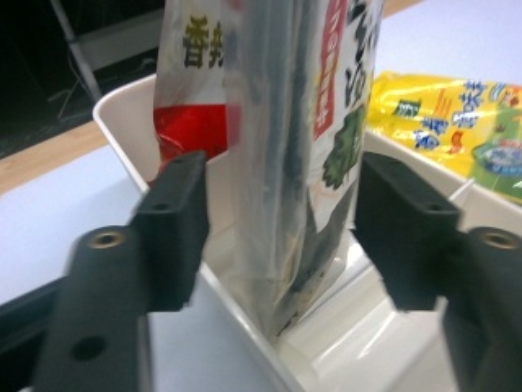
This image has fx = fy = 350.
please estimate depth for the surface at (418, 226)
(in inches)
Close to 3.1in.
the depth at the surface at (160, 294) (inches)?
It's 3.3in away.
Tell me the distance from the viewpoint to the red-and-white packet near (194, 98). (in inches)
About 8.0in.
Depth of the surface at (134, 257) from the viewer (inches)?
About 2.8in.
Taking 10in as the threshold, is the surface at (177, 335) beyond it from the camera? Yes or no?
No
What's the depth to the surface at (224, 234) (inches)?
Estimated at 9.0in.
